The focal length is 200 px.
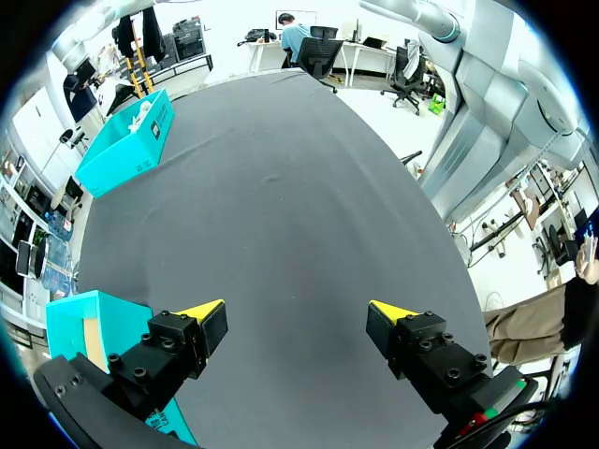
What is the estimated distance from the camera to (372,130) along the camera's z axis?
1.743 feet

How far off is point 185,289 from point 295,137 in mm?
446

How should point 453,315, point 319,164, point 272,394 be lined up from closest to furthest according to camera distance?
1. point 272,394
2. point 453,315
3. point 319,164

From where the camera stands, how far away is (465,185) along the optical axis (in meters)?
0.522

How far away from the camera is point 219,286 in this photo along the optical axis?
1.008ft

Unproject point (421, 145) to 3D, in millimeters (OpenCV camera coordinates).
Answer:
(1371, -930, 1737)

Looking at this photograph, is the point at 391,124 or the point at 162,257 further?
the point at 391,124

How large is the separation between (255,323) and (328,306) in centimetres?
12.1

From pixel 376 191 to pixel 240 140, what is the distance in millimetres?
376

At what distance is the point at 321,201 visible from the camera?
39.4 cm

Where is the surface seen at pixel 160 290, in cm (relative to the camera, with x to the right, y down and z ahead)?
(-25.8, 11.5, 29.3)

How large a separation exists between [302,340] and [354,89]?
3.228m

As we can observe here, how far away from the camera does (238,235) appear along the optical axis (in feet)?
1.159

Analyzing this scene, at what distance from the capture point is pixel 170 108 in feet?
1.822

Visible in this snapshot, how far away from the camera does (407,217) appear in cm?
38.2

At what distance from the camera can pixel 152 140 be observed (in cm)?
41.6

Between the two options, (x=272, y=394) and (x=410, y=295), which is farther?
(x=410, y=295)

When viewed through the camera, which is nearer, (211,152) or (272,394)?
(272,394)

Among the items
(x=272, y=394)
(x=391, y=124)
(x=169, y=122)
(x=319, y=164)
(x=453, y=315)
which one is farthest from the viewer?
(x=391, y=124)

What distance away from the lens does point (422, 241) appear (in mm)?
356

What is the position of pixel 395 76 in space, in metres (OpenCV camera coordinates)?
(1.391, -2.186, 1.925)

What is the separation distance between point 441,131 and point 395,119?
71.97 inches

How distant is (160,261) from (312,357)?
33.0cm
